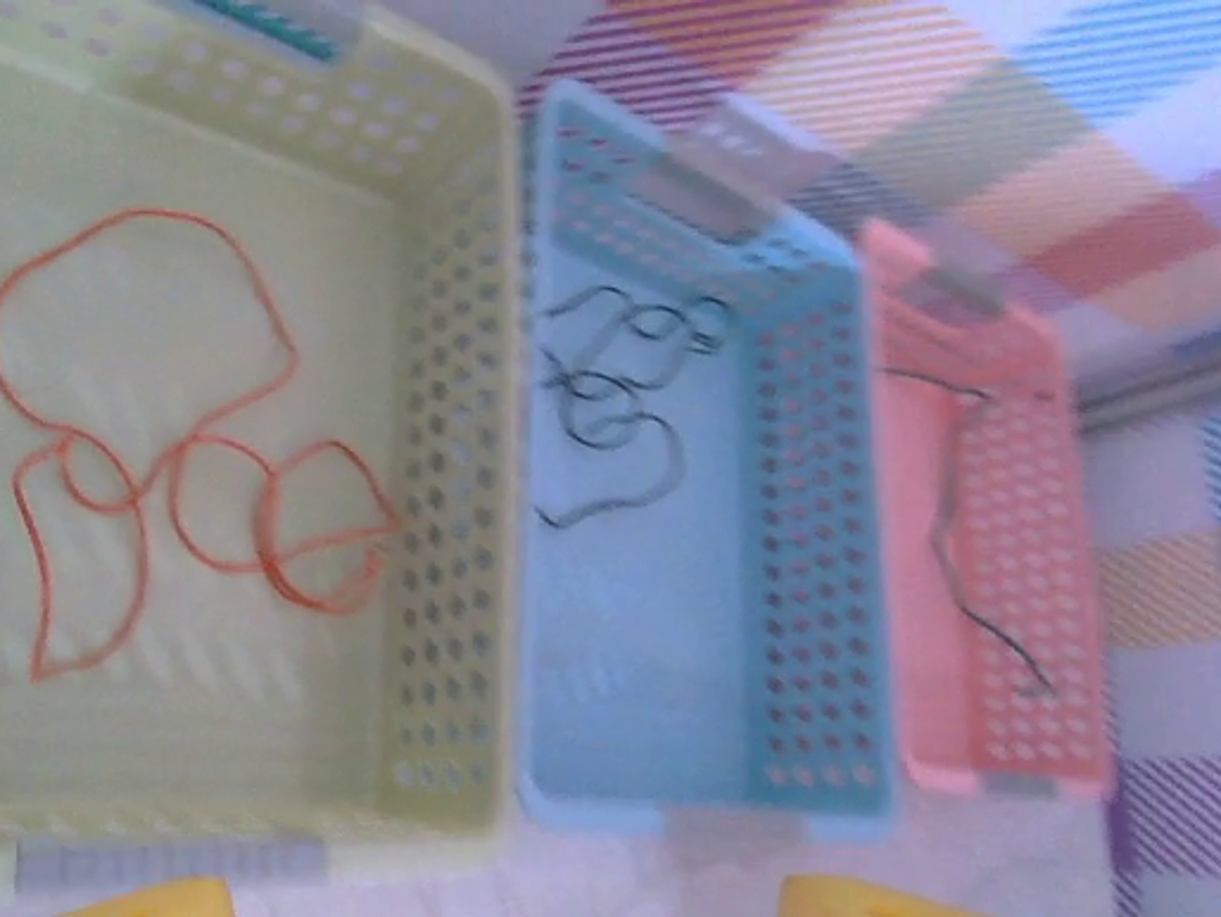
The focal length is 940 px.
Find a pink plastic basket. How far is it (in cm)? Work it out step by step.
Location: (982, 723)
Edge pixels: (965, 283), (1007, 789)
Span in the image = sqrt((1007 - 965)^2 + (789 - 283)^2) = 508 px
Actual span: about 29.0 cm
Distance = focal length * actual span / span in the image = 940 * 29.0 / 508 = 53.7 cm
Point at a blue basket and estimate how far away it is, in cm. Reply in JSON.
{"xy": [704, 654], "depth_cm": 47.3}
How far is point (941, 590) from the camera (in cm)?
60.7
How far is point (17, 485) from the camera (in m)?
0.307
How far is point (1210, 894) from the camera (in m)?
0.686
